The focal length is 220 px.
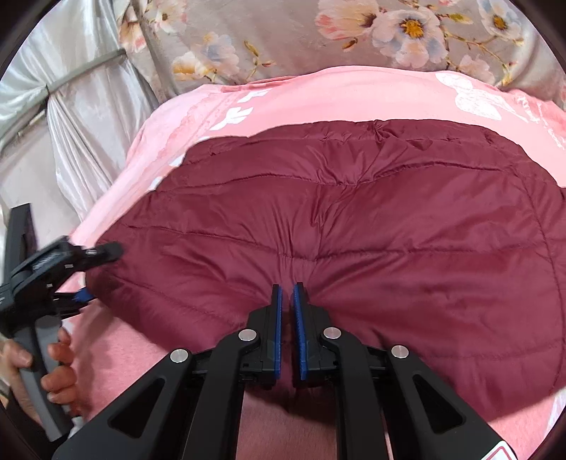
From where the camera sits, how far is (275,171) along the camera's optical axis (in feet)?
0.657

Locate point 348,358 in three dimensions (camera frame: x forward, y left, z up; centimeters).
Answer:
(6.3, -2.1, -4.0)

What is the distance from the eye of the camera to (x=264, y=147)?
0.232 m

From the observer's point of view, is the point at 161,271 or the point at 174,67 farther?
the point at 174,67

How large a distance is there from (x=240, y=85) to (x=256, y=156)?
23.67 inches

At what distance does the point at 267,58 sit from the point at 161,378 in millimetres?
757

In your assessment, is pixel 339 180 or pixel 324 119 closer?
pixel 339 180

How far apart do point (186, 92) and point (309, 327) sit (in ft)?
2.944

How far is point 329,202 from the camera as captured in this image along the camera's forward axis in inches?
6.30

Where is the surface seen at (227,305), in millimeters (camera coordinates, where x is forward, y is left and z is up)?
(129, 35, -42)

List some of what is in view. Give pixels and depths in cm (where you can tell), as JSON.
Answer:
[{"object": "maroon quilted puffer jacket", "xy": [353, 230]}, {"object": "pink blanket", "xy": [336, 95], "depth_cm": 39.3}, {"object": "grey floral sheet", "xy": [318, 35]}]

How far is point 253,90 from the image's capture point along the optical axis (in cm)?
59.8

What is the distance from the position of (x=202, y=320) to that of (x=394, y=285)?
116 mm

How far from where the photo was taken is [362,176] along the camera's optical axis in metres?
0.166

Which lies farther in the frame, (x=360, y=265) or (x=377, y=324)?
(x=360, y=265)

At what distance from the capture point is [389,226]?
12.6 centimetres

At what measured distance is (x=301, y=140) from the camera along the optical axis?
0.216 metres

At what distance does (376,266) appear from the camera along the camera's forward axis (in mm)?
119
